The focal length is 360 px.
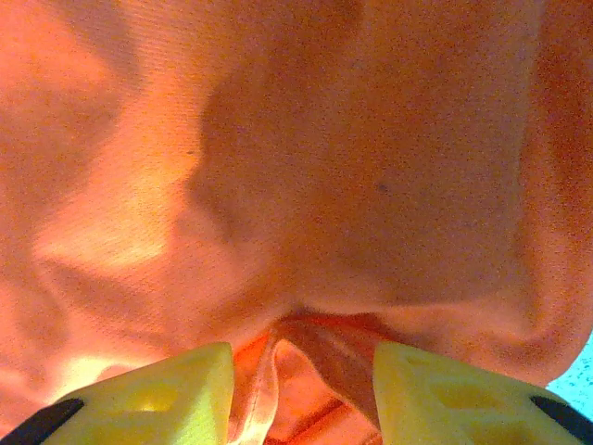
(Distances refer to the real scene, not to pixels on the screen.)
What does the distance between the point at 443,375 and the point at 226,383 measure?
0.162ft

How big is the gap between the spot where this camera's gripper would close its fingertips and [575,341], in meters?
0.10

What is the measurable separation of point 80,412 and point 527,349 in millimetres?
138

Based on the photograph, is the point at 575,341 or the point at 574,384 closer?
the point at 575,341

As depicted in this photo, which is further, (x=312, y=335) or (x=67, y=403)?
(x=312, y=335)

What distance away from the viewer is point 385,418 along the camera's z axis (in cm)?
8.3

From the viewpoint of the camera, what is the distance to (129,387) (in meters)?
0.07

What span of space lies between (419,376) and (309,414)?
3.54 inches

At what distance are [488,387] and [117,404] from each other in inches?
2.69

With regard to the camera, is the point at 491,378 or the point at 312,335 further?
the point at 312,335

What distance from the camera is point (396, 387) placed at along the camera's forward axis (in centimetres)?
7.4

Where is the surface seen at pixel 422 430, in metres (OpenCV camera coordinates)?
(0.021, 0.034, 0.059)

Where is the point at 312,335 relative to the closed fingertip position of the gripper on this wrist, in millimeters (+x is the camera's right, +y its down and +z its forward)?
(4, 2, 29)

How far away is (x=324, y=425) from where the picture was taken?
14.3 cm

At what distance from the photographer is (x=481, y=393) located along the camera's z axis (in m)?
0.07

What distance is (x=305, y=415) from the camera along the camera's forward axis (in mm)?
145

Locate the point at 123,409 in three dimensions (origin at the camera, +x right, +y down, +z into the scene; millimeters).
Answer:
(-32, 34, 66)

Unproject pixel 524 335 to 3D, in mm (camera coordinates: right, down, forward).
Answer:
(80, 39, 127)

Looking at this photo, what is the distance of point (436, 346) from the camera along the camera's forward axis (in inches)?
5.11

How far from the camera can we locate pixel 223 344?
88 millimetres

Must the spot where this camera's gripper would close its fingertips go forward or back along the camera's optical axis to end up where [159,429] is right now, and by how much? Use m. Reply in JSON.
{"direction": "back", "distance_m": 0.038}

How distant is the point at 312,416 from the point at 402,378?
89 millimetres

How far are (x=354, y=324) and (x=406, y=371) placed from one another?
0.05 meters

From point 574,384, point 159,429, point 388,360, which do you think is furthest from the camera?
point 574,384

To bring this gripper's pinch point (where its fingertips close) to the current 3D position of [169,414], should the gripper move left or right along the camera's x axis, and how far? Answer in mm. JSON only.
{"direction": "left", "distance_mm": 23}

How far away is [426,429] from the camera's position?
0.06 m

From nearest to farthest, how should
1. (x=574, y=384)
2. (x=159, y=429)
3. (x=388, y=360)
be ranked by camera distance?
(x=159, y=429) < (x=388, y=360) < (x=574, y=384)
